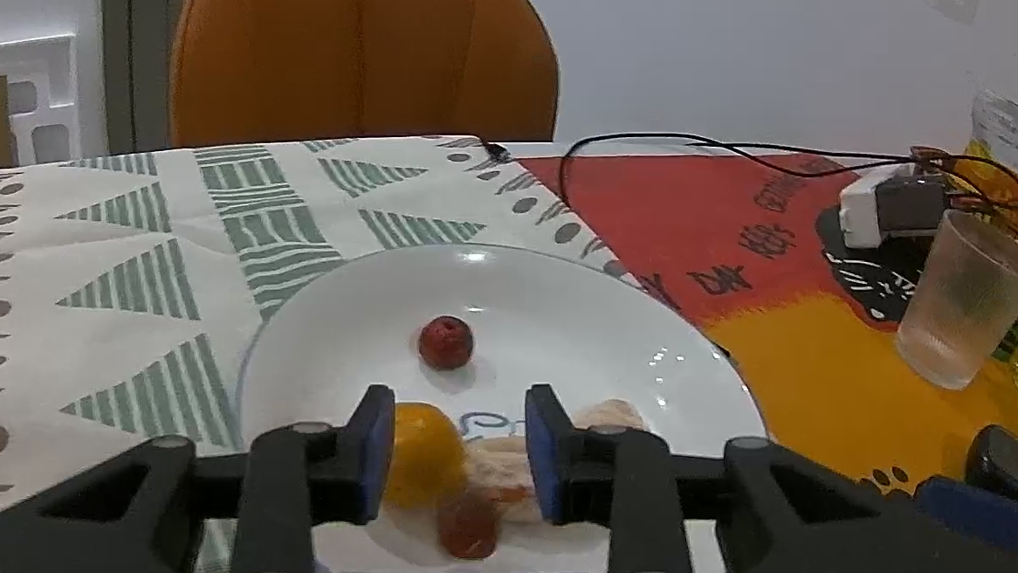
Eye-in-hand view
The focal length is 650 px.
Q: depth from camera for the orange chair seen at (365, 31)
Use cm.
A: 74.1 centimeters.
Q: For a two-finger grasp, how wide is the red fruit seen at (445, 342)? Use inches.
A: 1.0 inches.
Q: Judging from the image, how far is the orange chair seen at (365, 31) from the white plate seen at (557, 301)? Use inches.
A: 21.1 inches.
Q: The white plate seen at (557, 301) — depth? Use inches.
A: 12.4 inches.
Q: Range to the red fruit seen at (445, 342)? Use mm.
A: 286 millimeters.
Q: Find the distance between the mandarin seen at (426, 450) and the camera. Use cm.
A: 21.3 centimeters.
